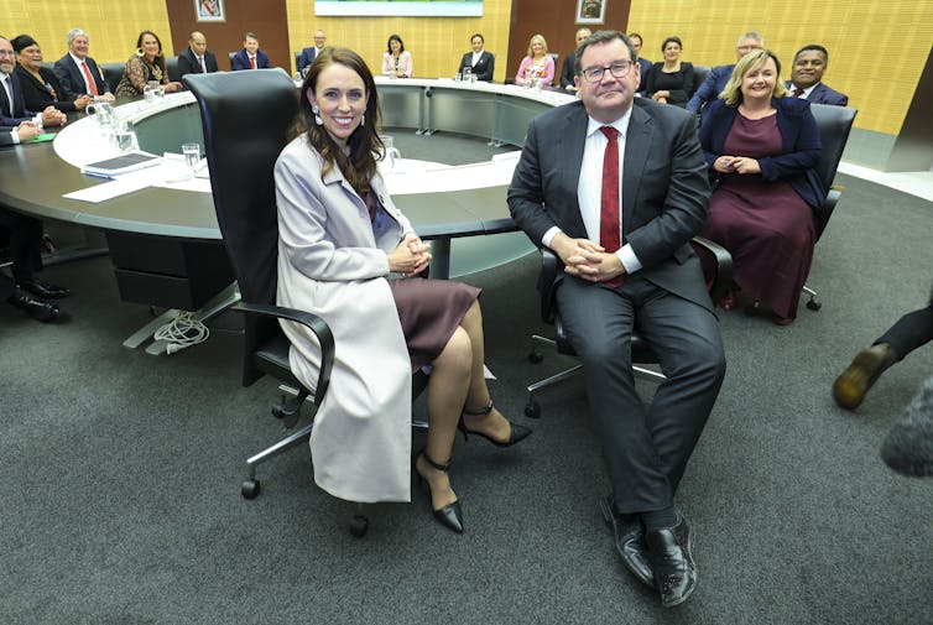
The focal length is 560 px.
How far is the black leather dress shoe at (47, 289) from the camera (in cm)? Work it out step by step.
Edge pixels: (18, 284), (68, 295)
Real span parallel to the image plane ~ 26.0 cm
Span in pixels = sqrt((68 - 18)**2 + (295 - 284)**2) = 51 px
Distance = focal length * real span / span in pixels = 560 * 26.0 / 51 = 285.5 cm
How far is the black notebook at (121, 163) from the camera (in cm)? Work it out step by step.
Edge pixels: (85, 174), (156, 155)
Real span parallel to the image plane ~ 30.8 cm
Span in pixels = sqrt((156 - 85)**2 + (174 - 155)**2) = 73 px
Distance = focal length * real span / span in pixels = 560 * 30.8 / 73 = 236.3 cm
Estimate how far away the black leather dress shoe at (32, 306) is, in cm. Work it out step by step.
Edge pixels: (9, 296), (63, 320)
Real span parallel to the image plane ~ 27.3 cm
Span in pixels = sqrt((63 - 9)**2 + (320 - 296)**2) = 59 px
Distance = focal length * real span / span in pixels = 560 * 27.3 / 59 = 259.1 cm
